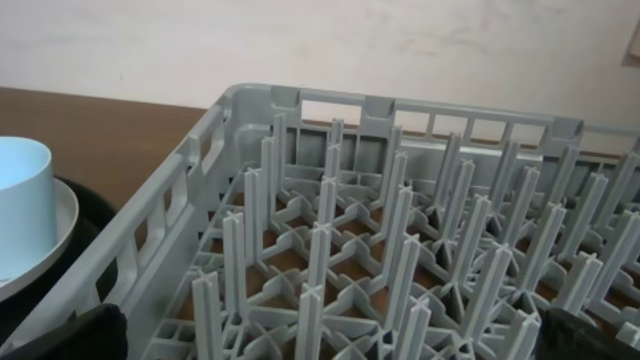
(1) The pale round plate near (56,237) is less than 14 cm from camera, true? (yes/no)
Solution: no
(2) What's the depth to point (526,227)?
Solution: approx. 40.5 cm
(3) Is point (187,63) more than 27 cm from where the picture was taken? (yes/no)
Solution: yes
(4) Give the depth of point (186,51) relative to the camera.
Solution: approx. 60.0 cm
(5) Along the viewing direction, how far away is point (8,282)?
Solution: approx. 29.3 cm
(6) Tell me if point (610,331) is nearer to the camera than 10 cm. (yes/no)
Solution: no
(7) How far does the camera sit from point (201,43)?
Solution: approx. 59.2 cm
(8) Tell me the distance from the viewpoint to point (106,45).
Solution: approx. 60.9 cm
